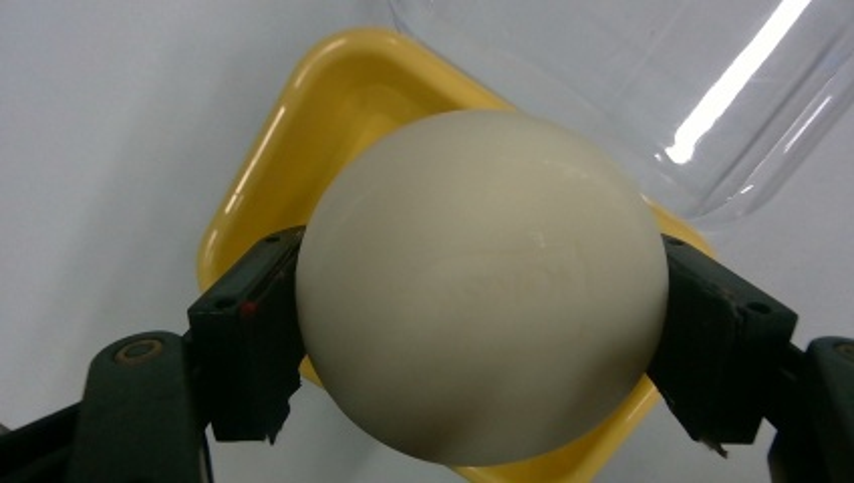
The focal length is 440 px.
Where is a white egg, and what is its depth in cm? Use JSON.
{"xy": [482, 270], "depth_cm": 7.2}
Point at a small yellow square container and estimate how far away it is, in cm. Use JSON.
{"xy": [369, 83], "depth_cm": 12.9}
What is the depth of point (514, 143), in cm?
7.2
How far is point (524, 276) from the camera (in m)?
0.072
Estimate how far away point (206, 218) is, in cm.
16.0
